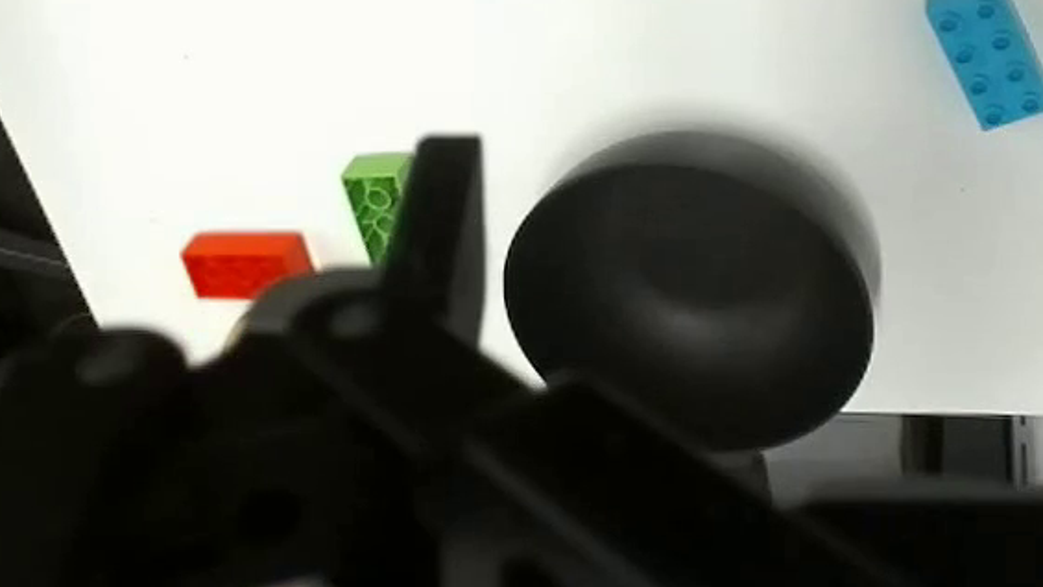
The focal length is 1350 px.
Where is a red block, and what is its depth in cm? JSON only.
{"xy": [235, 261], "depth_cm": 73.5}
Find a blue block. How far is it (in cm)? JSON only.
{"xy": [973, 17], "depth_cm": 54.9}
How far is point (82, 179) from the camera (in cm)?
75.8
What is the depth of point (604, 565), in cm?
8.1
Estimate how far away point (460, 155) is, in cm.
14.8
